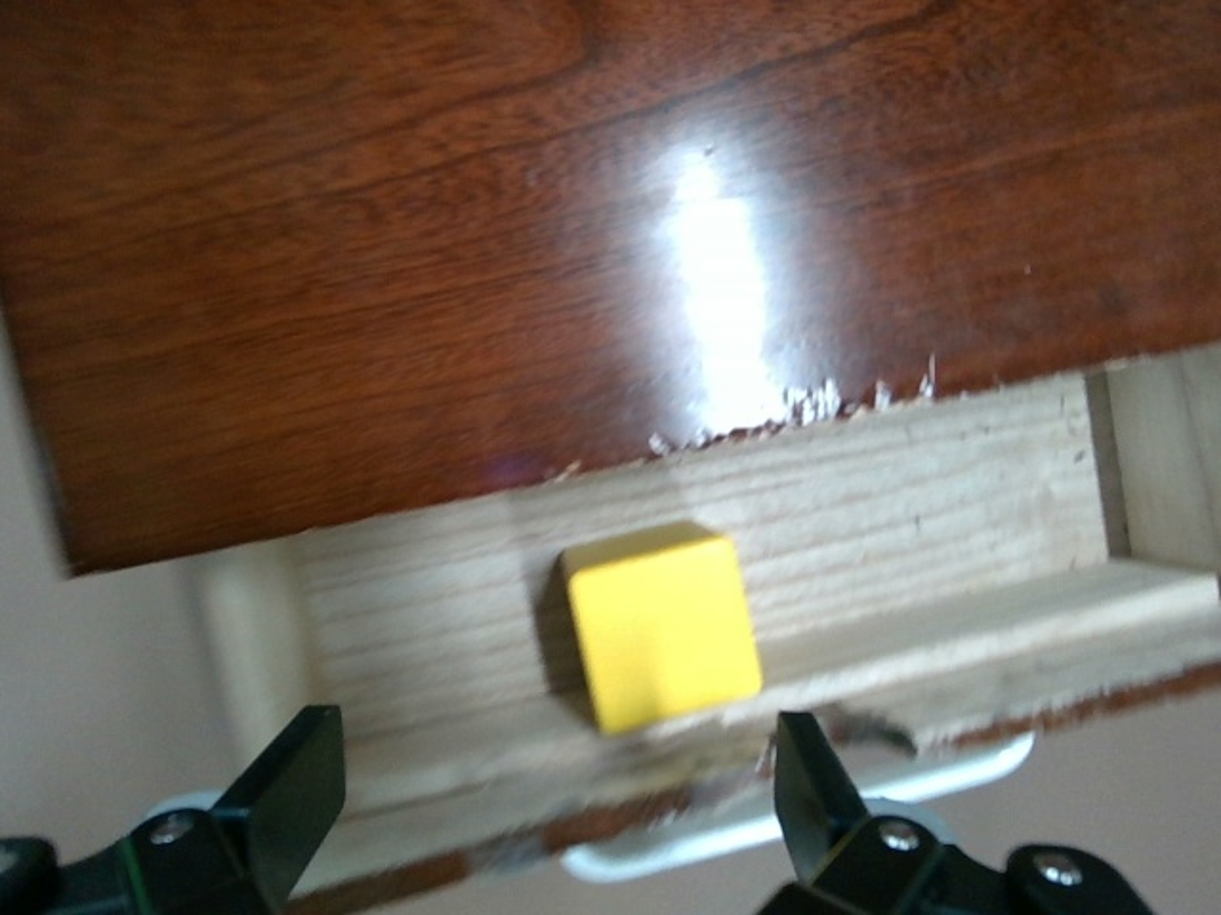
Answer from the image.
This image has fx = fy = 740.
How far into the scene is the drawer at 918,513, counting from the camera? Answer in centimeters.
roughly 27.2 cm
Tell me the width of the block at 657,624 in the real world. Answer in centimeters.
roughly 5.2 cm
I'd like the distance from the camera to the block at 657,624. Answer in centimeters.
roughly 21.7 cm
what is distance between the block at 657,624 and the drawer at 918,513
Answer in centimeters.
roughly 11.8 cm
